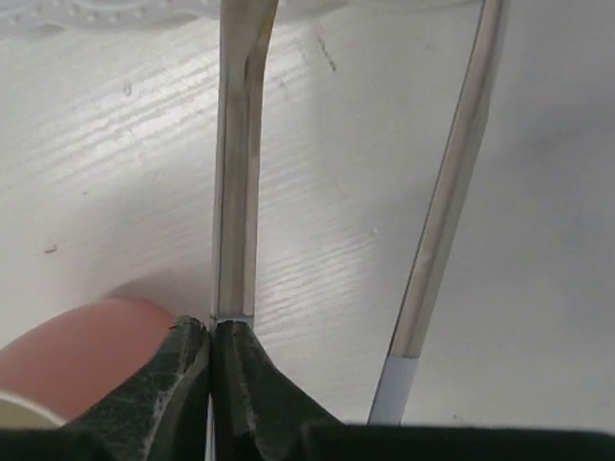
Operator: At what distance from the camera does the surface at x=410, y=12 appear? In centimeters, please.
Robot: Roughly 21.4 centimeters
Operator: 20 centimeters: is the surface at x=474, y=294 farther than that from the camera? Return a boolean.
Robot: True
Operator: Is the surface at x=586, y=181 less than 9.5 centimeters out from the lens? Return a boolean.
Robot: False
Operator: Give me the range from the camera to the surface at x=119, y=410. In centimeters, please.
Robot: Roughly 7.9 centimeters
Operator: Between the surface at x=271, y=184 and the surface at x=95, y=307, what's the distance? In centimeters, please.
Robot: Roughly 9.1 centimeters
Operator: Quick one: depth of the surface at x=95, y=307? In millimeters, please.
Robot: Roughly 235 millimeters
